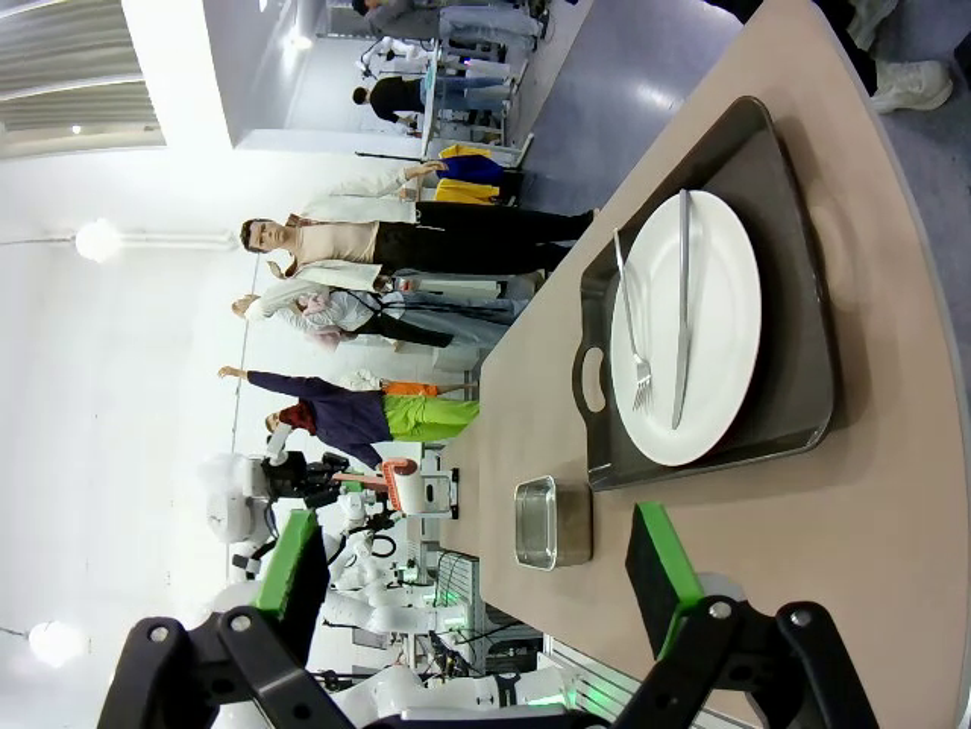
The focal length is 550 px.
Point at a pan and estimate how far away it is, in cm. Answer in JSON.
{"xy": [533, 521], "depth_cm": 84.1}
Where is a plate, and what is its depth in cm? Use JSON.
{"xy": [713, 327], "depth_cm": 44.9}
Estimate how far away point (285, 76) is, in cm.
438.1
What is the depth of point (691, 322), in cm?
48.6
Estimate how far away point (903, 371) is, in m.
0.266
